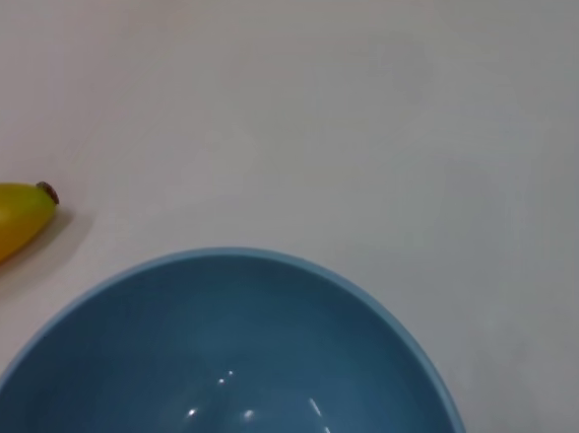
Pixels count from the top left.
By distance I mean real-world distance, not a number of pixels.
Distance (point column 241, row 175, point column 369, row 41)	0.098 metres
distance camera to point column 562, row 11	0.299 metres
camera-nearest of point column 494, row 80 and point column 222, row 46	Point column 494, row 80
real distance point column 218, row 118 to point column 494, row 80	0.134 metres
